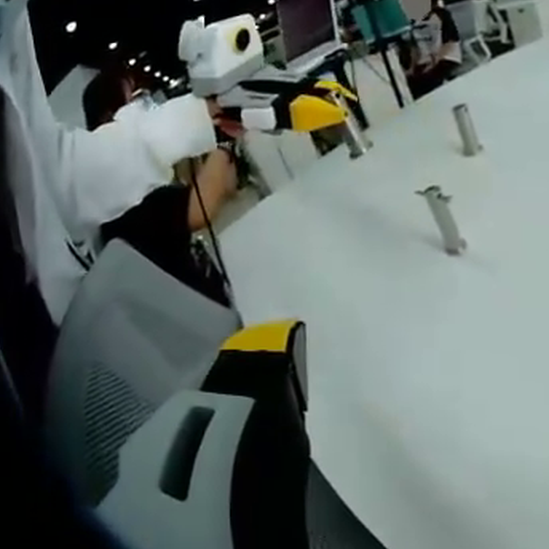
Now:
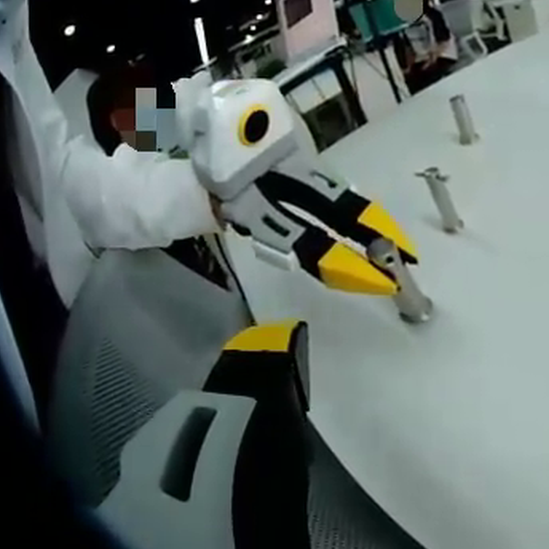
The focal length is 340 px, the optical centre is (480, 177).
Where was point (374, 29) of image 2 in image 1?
[376, 31]
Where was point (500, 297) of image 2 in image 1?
[505, 324]
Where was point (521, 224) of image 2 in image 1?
[527, 244]
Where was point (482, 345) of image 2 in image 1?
[486, 375]
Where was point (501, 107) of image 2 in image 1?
[506, 116]
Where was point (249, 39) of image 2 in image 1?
hidden
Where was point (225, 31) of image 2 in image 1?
hidden
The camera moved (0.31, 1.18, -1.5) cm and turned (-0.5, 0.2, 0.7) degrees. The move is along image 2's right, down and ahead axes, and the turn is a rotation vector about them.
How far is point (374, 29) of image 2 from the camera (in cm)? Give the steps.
Match in image 1: (376, 31)
Lens distortion: too large to triangulate
Depth ≈ 180.3 cm
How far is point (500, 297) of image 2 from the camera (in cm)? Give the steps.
Match in image 1: (505, 324)
Lens distortion: too large to triangulate
Depth ≈ 22.6 cm
